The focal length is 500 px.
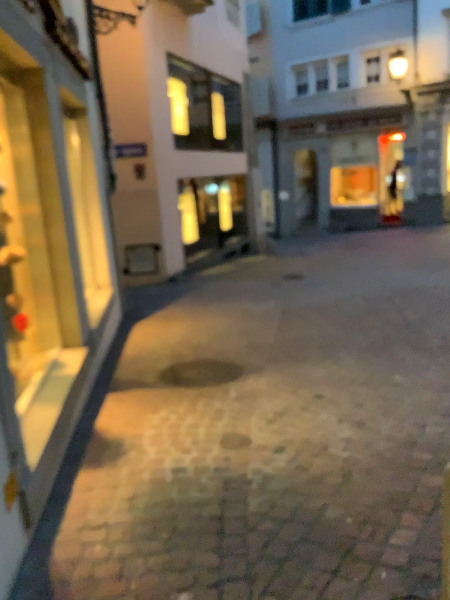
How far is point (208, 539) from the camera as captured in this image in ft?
6.73

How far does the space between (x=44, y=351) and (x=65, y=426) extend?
45.6 inches

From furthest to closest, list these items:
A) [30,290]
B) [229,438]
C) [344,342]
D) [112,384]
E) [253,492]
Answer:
[344,342], [112,384], [30,290], [229,438], [253,492]

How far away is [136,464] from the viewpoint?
2.68 m

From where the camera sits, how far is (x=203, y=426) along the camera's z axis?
313 centimetres

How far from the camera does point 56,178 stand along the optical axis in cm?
345

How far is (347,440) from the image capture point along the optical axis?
2.71 metres

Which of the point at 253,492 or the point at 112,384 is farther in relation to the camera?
the point at 112,384

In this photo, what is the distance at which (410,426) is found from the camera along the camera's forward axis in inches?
107

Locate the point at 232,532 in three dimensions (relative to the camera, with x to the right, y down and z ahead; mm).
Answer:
(33, 984, 2082)

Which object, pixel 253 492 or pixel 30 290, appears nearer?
pixel 253 492

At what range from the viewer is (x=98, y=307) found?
4832 mm

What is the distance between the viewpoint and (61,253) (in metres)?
3.57

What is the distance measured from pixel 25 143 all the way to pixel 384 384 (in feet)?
9.61

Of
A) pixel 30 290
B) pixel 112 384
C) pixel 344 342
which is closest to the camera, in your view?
pixel 30 290

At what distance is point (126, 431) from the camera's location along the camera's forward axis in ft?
10.2

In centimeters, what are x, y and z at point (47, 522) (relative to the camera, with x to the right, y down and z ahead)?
(-77, 99, 219)

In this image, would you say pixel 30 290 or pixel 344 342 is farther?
pixel 344 342

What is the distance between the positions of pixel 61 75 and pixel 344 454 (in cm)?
328

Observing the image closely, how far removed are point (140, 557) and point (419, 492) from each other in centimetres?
118

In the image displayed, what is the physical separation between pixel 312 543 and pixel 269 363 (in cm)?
237

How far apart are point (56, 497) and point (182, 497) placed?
590mm

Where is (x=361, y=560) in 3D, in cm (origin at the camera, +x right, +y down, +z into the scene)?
(50, 97, 183)
